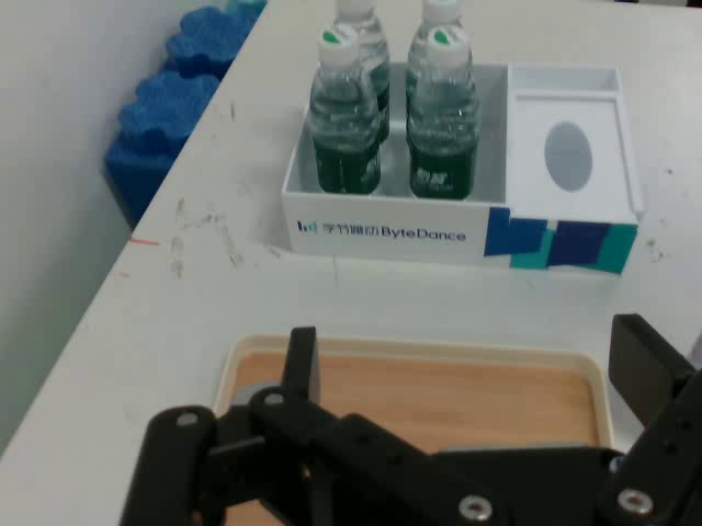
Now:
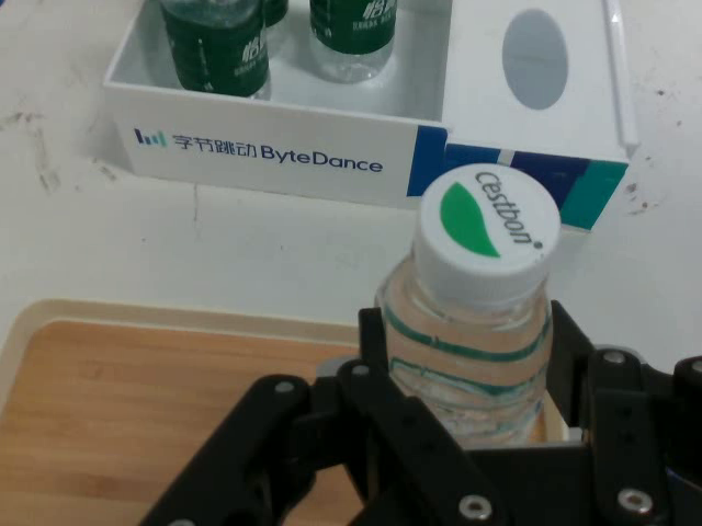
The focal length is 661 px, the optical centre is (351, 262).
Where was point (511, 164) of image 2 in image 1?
[556, 230]
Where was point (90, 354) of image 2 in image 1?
[278, 370]
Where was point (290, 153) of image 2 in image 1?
[401, 231]
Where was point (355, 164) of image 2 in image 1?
[447, 236]
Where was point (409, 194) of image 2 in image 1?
[485, 255]
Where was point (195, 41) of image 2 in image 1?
[337, 162]
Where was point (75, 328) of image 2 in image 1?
[266, 354]
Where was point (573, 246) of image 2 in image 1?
[608, 287]
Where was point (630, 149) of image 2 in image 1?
[639, 214]
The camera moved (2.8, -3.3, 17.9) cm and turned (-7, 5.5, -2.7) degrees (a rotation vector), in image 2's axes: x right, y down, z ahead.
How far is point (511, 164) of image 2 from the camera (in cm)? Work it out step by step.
Same point in image 1: (556, 230)
Lens distortion: small
Without the rotation = (556, 230) rotated by (7, -5.5, 2.7) degrees = (493, 158)
Parallax in x = 493 − 511 = -18 px
Pixels from centre = 493 − 351 = 142 px
Depth = (focal length × move right − pixels from centre × move ahead) / parallax = (661 × 2.8 − 142 × 17.9) / (-18) = (1850.8 − 2541.8) / (-18) = -691 / (-18) = 38.4 cm
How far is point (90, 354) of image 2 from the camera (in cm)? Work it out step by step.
Same point in image 1: (278, 370)
Lens distortion: small
Without the rotation = (278, 370) rotated by (7, -5.5, 2.7) degrees = (211, 284)
Parallax in x = 211 − 90 = 121 px
Pixels from centre = 211 − 351 = -140 px
Depth = (focal length × move right − pixels from centre × move ahead) / parallax = (661 × 2.8 − (-140) × 17.9) / 121 = (1850.8 − (-2506)) / 121 = 4356.8 / 121 = 36.0 cm
